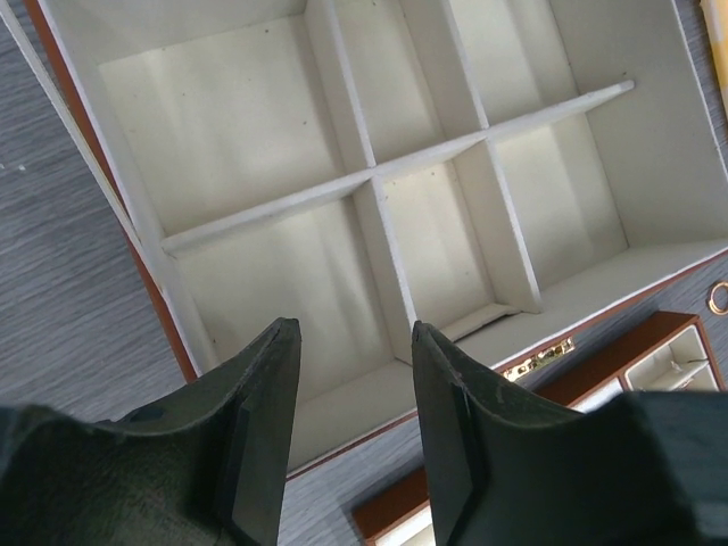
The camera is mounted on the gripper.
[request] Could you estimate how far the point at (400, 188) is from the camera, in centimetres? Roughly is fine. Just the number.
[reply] 21
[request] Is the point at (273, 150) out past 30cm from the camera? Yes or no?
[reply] no
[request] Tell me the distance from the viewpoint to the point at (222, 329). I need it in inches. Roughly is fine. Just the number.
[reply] 7
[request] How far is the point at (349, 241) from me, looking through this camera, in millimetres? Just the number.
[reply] 204
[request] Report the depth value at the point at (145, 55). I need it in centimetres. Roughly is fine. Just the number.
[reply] 18
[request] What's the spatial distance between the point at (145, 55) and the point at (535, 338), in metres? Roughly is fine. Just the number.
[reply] 0.19
